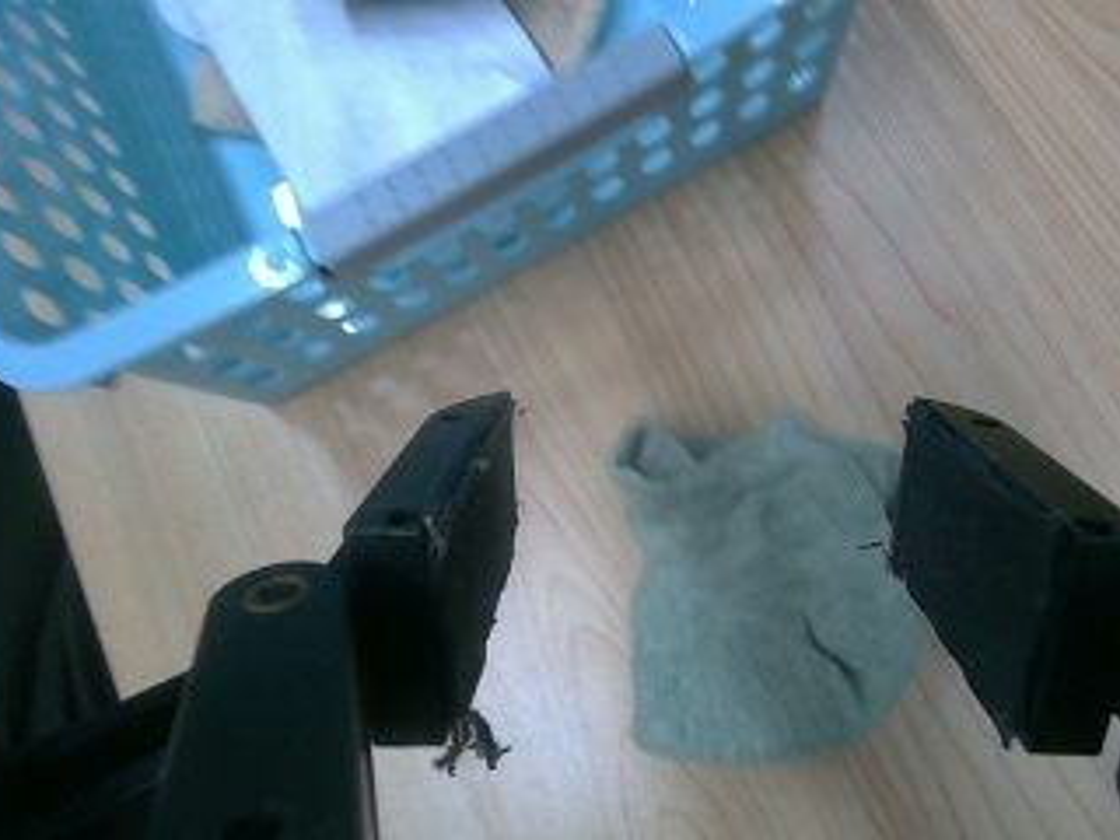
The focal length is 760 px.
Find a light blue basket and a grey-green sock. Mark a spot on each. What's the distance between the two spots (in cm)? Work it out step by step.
Light blue basket: pixel (131, 267), depth ≈ 19.8 cm
Grey-green sock: pixel (775, 614), depth ≈ 20.1 cm
Offset across the image ≈ 19.2 cm
Depth offset = 20.1 - 19.8 = 0.3 cm
Total distance = √(offset across the image² + depth offset²) = √(19.2² + 0.3²) = 19.2 cm
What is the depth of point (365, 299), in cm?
18.8
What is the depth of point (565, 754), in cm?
20.0
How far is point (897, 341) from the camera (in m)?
0.212
